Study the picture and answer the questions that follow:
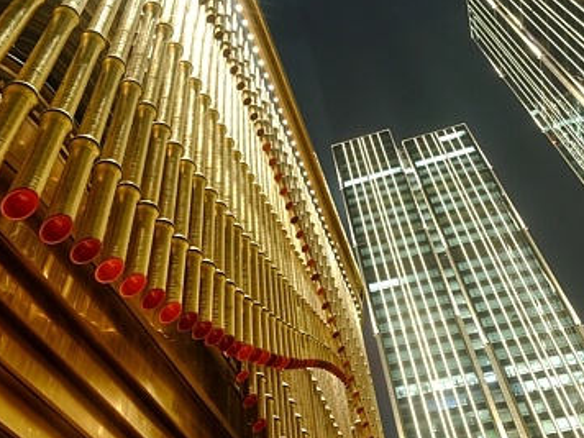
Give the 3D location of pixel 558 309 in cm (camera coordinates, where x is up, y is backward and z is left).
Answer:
(-1195, -8102, -3686)

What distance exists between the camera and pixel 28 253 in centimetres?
353

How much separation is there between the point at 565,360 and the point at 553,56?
1567 inches

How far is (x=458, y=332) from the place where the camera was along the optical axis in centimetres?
8252

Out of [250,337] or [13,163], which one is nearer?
[13,163]

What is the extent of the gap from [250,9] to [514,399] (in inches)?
2927

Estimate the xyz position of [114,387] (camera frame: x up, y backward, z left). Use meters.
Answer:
(-1.31, -4.34, 1.43)

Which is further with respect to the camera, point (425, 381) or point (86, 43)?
point (425, 381)

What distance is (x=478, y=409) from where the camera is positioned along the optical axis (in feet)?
246

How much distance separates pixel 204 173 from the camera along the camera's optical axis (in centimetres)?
509

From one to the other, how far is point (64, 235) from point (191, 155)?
2.33 meters

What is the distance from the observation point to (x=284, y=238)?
8.56 meters

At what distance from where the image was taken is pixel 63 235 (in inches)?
104

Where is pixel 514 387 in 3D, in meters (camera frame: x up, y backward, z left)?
(-21.06, -75.15, -28.09)

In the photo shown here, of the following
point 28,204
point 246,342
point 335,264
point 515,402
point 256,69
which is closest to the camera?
point 28,204

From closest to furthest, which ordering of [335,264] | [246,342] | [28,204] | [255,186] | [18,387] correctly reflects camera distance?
1. [28,204]
2. [18,387]
3. [246,342]
4. [255,186]
5. [335,264]

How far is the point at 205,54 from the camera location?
719 centimetres

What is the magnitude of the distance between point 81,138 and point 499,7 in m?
78.7

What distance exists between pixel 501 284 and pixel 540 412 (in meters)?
18.4

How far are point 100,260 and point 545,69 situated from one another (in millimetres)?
72189

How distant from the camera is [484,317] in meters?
82.2

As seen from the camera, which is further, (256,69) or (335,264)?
(335,264)

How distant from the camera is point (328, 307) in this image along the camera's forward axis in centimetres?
1039
